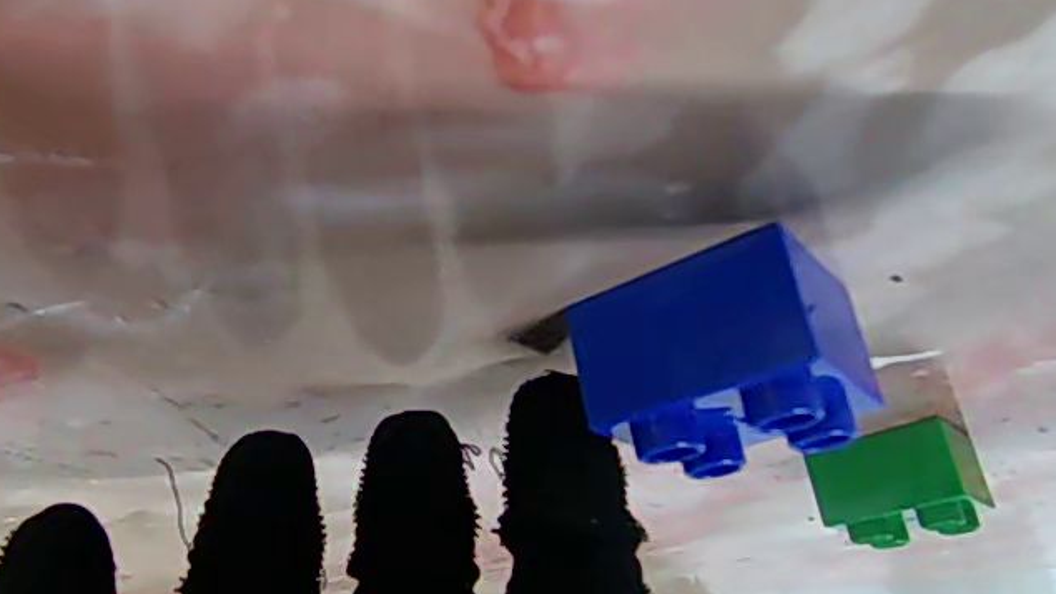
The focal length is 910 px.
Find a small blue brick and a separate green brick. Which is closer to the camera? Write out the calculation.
Small blue brick: at (722, 346), depth ≈ 11.4 cm
Separate green brick: at (907, 466), depth ≈ 21.7 cm
Comparison: 11.4 < 21.7
Closer to the camera: small blue brick
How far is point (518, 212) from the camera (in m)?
0.109
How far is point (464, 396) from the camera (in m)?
0.163
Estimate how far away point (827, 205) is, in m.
0.114
